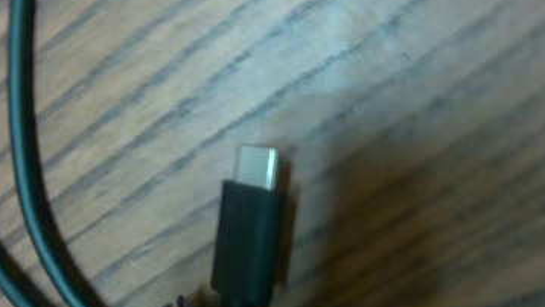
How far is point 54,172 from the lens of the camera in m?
0.110

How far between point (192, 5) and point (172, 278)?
0.193 ft

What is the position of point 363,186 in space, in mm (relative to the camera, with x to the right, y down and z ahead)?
(18, 6, 99)

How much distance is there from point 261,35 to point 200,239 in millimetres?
45

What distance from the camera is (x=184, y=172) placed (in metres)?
0.105

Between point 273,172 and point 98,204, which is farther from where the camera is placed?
point 98,204

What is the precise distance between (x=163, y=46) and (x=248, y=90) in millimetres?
21

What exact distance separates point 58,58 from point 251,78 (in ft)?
0.148

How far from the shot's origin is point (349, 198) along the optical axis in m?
0.099

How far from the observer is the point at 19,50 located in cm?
11.0

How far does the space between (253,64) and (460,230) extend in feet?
0.172

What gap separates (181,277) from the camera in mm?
105

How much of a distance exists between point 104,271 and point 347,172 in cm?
5.7

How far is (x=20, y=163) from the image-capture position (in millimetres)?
109

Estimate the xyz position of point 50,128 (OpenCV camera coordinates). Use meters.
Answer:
(-0.050, -0.006, 0.110)

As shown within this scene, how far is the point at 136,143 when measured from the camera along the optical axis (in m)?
0.107

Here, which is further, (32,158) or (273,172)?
(32,158)

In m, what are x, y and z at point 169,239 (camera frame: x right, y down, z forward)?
(-0.022, 0.018, 0.106)

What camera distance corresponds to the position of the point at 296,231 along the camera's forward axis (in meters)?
0.101

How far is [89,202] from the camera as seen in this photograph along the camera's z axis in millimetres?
109
